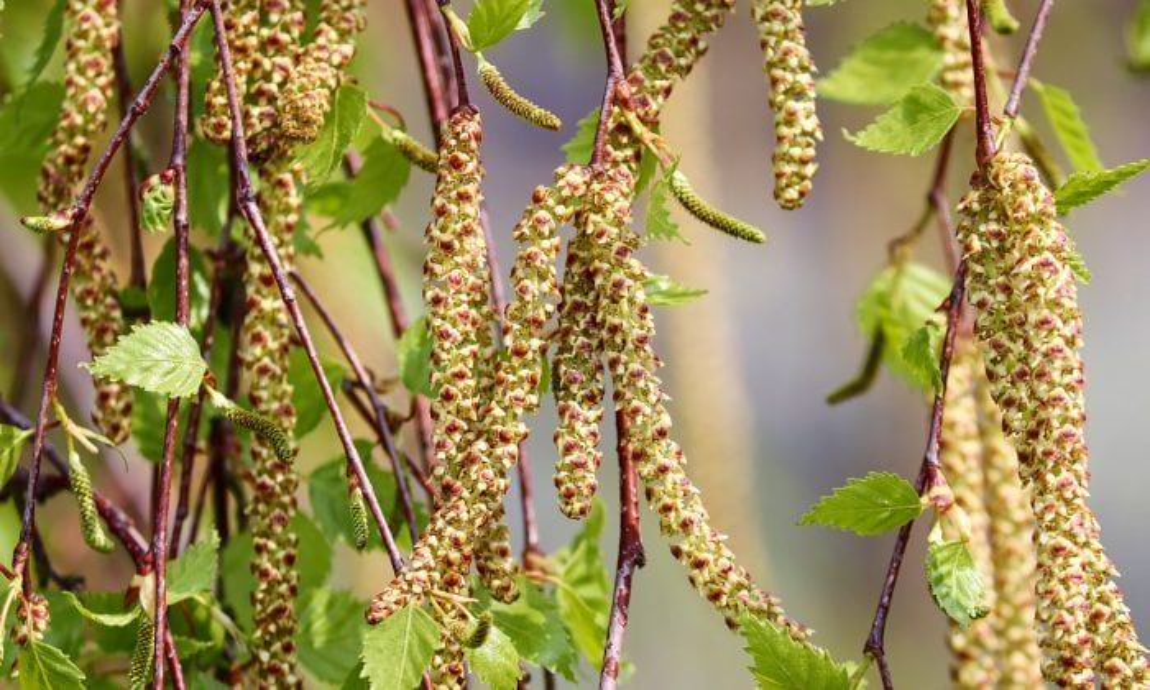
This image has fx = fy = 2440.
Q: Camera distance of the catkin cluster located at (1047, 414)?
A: 31.4 cm
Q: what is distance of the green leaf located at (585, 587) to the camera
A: 42.4 cm
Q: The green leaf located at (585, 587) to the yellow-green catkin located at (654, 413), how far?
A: 11.1 cm
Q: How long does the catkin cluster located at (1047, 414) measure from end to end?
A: 7.0 cm
